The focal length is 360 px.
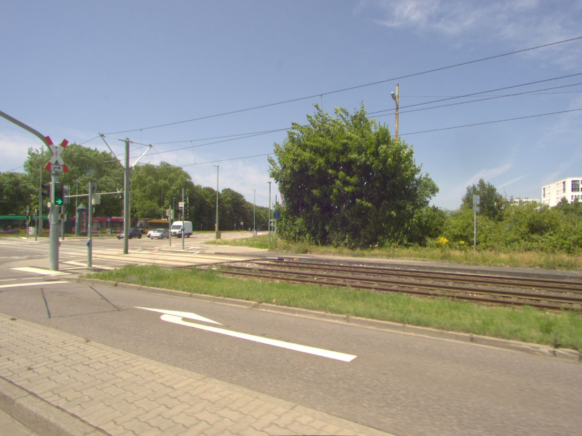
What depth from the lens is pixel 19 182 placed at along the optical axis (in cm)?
7483

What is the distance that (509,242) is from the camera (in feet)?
63.2

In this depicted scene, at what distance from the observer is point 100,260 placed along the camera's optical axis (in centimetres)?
1832

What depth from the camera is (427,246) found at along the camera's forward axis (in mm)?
22364

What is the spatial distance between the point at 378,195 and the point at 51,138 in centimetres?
1783

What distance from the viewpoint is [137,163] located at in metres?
24.6

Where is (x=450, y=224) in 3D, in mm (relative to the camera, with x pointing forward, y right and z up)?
(22890, 10484, -420)

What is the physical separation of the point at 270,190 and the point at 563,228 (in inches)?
807

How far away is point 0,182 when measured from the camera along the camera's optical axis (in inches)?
2896

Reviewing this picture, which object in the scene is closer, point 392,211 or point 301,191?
point 392,211

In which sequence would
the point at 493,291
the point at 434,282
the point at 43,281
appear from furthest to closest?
the point at 434,282 → the point at 43,281 → the point at 493,291

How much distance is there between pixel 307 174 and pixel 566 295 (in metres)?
18.4

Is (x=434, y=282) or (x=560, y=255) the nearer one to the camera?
(x=434, y=282)

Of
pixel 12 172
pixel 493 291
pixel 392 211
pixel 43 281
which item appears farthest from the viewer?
pixel 12 172

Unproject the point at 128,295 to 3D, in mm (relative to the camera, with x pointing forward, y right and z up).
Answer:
(8407, -3716, -1725)

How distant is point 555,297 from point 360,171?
15.4 m

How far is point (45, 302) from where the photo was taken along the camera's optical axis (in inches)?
289

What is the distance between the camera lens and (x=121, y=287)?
9.68m

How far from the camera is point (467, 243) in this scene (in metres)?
21.4

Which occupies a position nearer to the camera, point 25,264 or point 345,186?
point 25,264

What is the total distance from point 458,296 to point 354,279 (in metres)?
3.59

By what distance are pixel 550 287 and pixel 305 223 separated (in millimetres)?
18699

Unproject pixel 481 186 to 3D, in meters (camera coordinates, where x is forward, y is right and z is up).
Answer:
(68.70, 37.75, 6.11)
